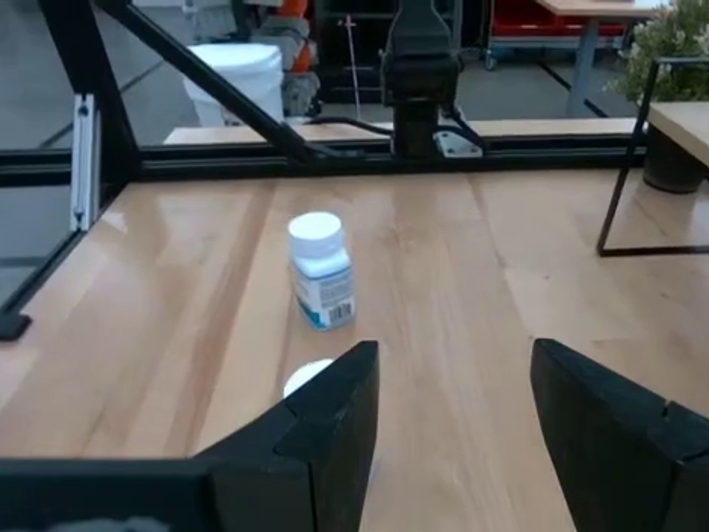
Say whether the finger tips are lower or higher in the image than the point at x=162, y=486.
higher
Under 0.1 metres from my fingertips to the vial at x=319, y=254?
no
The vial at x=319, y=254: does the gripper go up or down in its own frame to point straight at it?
down
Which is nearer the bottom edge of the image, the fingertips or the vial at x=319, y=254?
the fingertips
